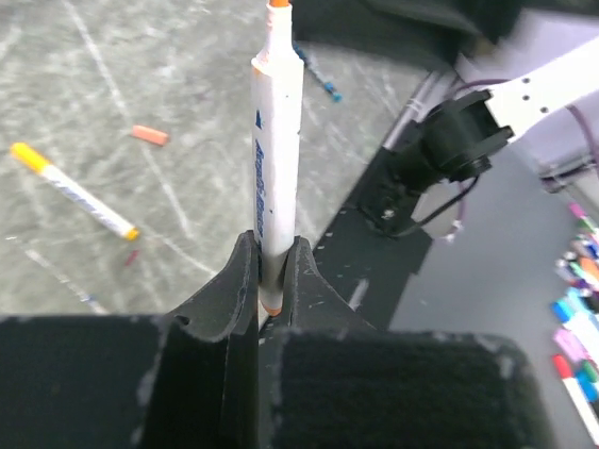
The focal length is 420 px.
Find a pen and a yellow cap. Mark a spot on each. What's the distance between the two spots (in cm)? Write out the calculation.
Pen: pixel (72, 190), depth ≈ 35.3 cm
Yellow cap: pixel (20, 150), depth ≈ 34.3 cm
Difference in the image plane ≈ 5.2 cm
Depth difference = 35.3 − 34.3 = 1.0 cm
Distance = √(difference in the image plane² + depth difference²) = √(5.2² + 1.0²) = 5.3 cm
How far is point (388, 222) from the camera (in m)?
0.507
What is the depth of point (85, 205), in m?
0.355
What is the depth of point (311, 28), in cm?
18.9
